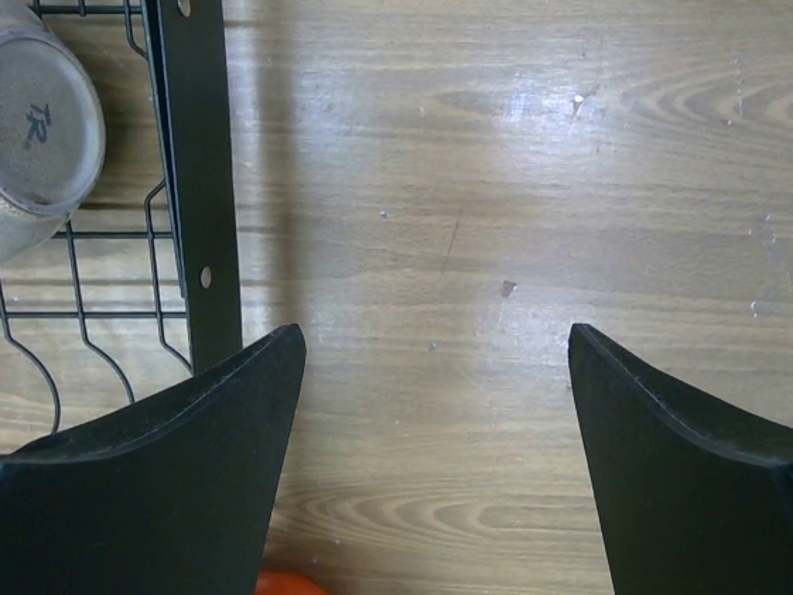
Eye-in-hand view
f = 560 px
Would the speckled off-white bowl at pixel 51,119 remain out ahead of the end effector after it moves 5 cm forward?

Yes.

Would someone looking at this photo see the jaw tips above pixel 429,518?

Yes.

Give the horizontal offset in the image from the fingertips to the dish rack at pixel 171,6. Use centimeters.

8.5 cm to the left.

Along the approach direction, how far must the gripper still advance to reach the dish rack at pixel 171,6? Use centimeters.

9.8 cm.

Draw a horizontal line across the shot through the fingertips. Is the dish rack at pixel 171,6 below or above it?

Above.

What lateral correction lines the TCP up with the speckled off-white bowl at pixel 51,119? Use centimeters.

12.5 cm to the left.

